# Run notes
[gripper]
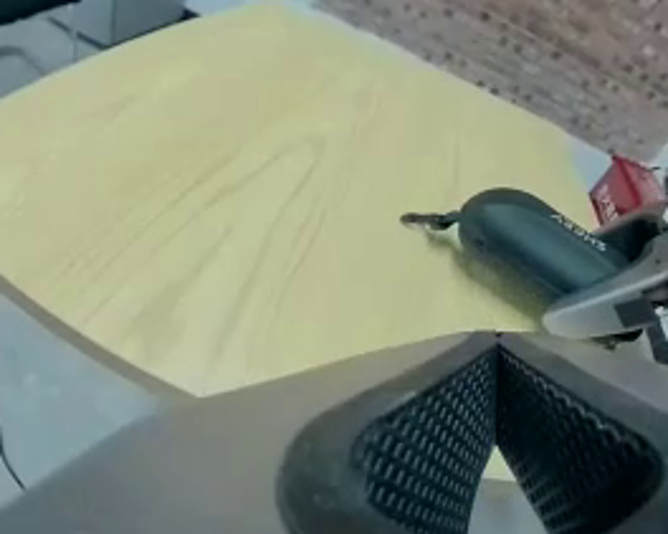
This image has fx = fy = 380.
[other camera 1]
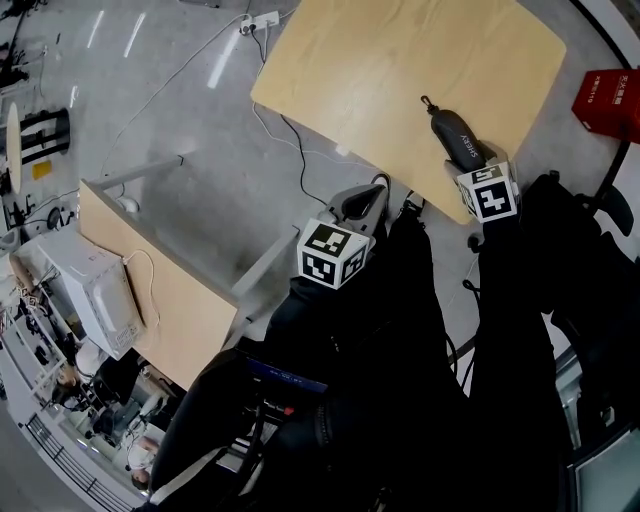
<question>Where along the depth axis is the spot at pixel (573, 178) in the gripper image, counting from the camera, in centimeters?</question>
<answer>45</answer>
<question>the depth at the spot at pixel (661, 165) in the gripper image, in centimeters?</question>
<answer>134</answer>
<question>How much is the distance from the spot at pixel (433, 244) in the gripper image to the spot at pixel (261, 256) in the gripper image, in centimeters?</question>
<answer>13</answer>
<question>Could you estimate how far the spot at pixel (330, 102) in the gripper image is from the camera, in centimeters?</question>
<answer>41</answer>
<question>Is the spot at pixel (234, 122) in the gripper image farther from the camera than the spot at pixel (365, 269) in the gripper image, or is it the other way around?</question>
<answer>spot at pixel (234, 122) in the gripper image</answer>
